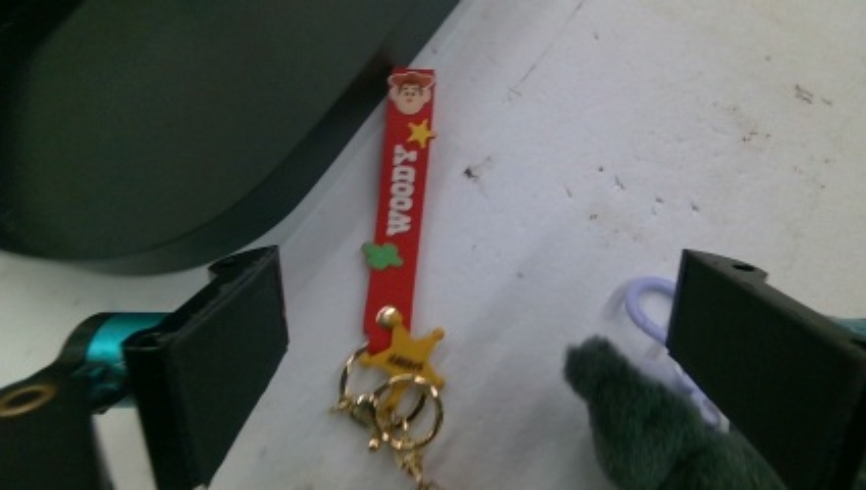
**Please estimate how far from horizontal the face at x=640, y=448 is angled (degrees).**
Roughly 14 degrees.

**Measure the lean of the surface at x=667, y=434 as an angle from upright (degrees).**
Roughly 81 degrees.

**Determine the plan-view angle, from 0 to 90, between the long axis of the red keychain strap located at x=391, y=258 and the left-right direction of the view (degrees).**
Roughly 84 degrees.

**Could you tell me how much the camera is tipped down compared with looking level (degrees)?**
Roughly 76 degrees.

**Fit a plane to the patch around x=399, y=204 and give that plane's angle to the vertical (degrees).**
Roughly 80 degrees.

